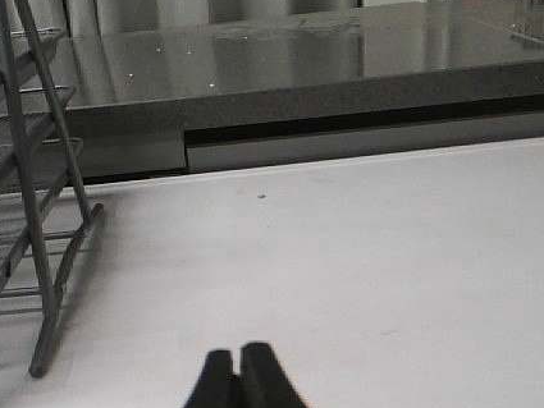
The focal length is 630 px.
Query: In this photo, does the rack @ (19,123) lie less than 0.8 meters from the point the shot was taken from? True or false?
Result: True.
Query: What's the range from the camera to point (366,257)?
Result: Approximately 54.1 centimeters.
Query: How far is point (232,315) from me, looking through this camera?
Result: Approximately 47.3 centimeters.
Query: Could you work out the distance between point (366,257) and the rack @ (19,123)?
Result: Approximately 29.6 centimeters.
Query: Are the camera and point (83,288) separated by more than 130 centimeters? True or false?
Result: False.
